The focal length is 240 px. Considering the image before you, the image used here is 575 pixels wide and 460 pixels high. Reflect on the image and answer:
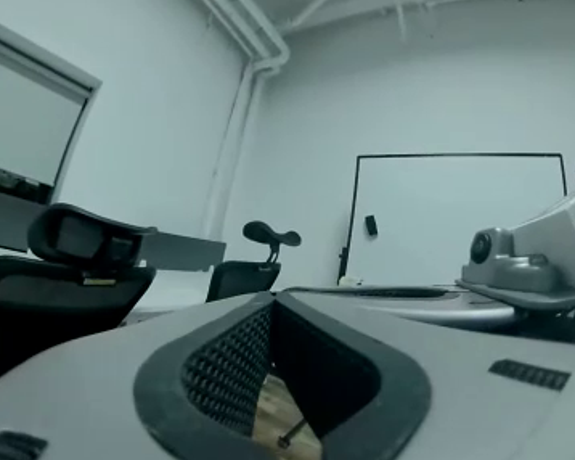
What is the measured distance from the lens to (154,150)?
1416mm

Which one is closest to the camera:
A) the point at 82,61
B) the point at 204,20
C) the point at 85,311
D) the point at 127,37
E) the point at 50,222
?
the point at 50,222

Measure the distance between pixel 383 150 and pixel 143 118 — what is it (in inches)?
66.25

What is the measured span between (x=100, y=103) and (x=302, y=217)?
155.1cm

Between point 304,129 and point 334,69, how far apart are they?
0.678 m

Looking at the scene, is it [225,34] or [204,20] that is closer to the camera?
[204,20]

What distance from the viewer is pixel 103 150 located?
112.4 cm

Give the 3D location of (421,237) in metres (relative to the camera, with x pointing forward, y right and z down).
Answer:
(1.200, 0.687, 0.057)

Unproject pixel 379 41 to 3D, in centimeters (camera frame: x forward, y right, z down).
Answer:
(177.2, 90.9, -170.5)

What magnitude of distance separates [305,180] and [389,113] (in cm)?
84.9

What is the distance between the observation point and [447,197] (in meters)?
1.164

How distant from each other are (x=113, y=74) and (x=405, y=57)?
225.8cm

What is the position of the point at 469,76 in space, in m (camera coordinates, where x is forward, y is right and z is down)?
(1.422, 1.463, -1.106)

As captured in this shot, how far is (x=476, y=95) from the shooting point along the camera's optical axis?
139.7cm

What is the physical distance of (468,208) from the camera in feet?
3.665

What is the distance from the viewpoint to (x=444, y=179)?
1.175 m

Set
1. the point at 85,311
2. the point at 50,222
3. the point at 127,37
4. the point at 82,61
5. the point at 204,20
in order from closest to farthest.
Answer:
1. the point at 50,222
2. the point at 85,311
3. the point at 82,61
4. the point at 127,37
5. the point at 204,20

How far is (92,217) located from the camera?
444 mm

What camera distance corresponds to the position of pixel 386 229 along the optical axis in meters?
1.273

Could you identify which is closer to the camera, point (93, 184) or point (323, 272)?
point (93, 184)

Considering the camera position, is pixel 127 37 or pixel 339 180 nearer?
pixel 127 37

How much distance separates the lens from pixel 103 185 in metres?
1.175

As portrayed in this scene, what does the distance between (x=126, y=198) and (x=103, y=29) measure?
41.71 inches
